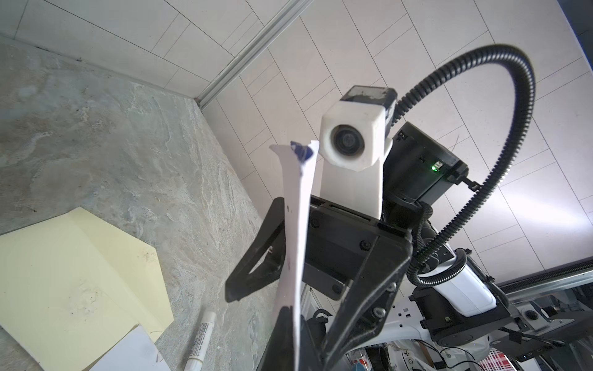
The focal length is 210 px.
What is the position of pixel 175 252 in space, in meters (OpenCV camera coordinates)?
(-0.223, 0.102, 0.418)

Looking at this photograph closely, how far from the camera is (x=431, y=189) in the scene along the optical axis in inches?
7.25

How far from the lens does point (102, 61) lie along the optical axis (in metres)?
0.49

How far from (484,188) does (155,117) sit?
0.65 metres

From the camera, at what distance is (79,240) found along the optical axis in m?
0.30

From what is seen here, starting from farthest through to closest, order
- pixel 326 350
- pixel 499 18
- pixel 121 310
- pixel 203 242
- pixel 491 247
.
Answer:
pixel 491 247 > pixel 499 18 > pixel 203 242 > pixel 121 310 > pixel 326 350

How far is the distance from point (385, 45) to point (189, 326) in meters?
0.83

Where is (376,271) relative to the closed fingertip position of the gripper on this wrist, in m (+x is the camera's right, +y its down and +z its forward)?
(0.054, -0.010, 0.027)

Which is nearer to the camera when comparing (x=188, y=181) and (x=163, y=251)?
(x=163, y=251)

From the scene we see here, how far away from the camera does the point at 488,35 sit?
0.55m

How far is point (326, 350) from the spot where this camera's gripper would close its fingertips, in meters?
0.03

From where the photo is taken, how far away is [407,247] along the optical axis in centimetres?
12.8

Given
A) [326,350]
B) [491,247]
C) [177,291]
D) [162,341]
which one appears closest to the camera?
[326,350]

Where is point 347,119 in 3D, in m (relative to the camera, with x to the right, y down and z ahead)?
(0.035, -0.042, 0.117)

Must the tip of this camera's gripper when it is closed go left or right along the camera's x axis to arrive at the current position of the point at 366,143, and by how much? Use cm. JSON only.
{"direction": "right", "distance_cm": 4.6}

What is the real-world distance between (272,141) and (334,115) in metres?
0.67

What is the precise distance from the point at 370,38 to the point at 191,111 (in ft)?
1.98

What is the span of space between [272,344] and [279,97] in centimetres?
76.1

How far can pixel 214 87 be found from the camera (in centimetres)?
76.6

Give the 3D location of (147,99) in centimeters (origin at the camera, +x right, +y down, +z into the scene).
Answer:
(-37.0, -24.6, 55.1)

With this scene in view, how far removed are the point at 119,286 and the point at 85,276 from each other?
45 millimetres

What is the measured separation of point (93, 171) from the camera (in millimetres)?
359

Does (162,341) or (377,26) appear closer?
(162,341)

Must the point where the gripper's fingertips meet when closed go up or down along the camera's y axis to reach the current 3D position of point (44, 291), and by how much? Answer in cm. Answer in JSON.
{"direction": "down", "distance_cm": 5.4}

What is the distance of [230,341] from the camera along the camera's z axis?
1.416ft

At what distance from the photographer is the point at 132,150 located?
0.44 m

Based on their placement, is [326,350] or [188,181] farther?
[188,181]
